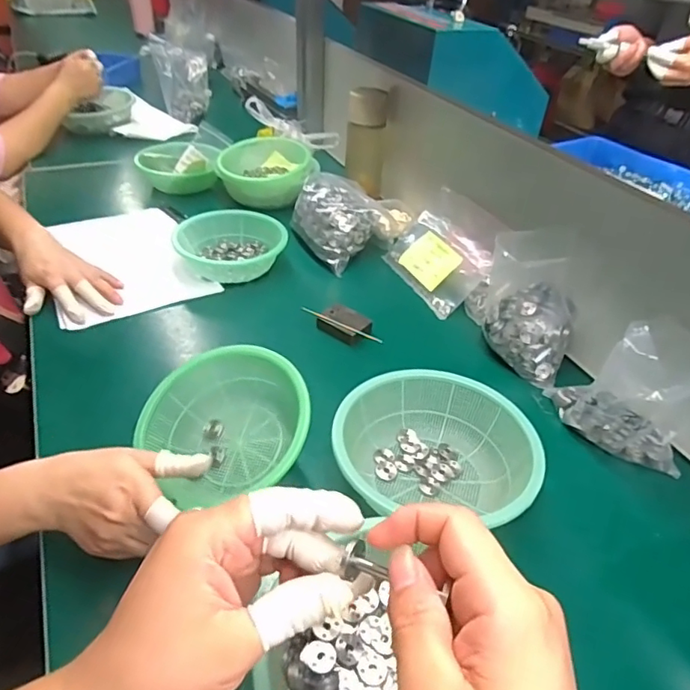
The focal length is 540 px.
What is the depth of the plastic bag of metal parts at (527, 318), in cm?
68.6
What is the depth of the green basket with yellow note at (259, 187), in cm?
100.3
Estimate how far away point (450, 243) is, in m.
0.80
